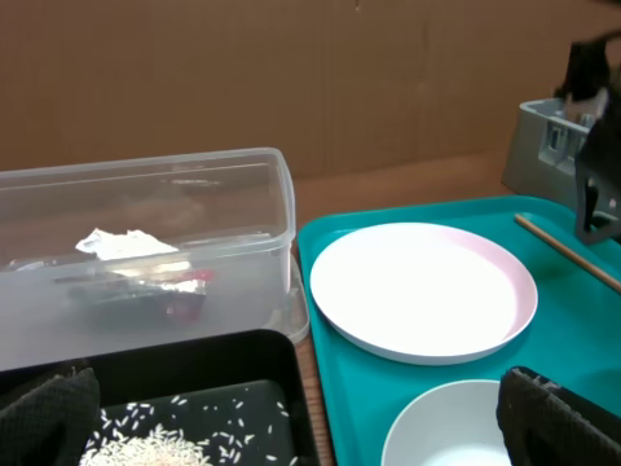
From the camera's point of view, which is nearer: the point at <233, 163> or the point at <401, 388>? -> The point at <401, 388>.
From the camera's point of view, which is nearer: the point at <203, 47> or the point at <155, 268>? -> The point at <155, 268>.
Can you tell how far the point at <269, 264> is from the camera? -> 29 centimetres.
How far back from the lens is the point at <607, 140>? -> 28 centimetres.
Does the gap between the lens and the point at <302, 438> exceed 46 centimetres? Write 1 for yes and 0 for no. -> 0
